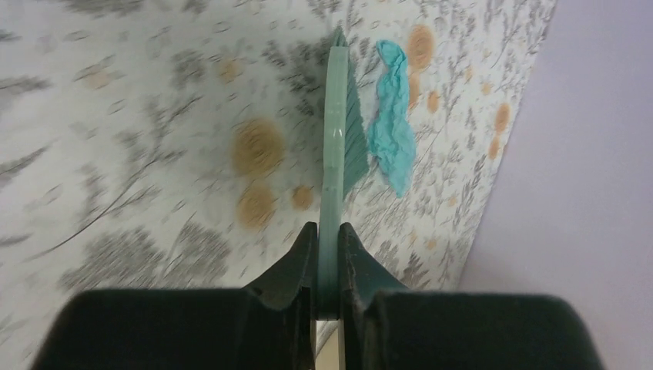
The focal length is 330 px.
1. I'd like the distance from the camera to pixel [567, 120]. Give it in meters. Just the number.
0.420
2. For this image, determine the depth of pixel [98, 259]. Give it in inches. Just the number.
6.9
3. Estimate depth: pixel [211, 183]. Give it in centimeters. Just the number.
20.7
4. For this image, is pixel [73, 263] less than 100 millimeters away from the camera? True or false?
false
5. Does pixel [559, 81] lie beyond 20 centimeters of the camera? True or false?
true
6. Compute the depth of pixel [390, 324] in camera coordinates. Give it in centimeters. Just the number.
3.2
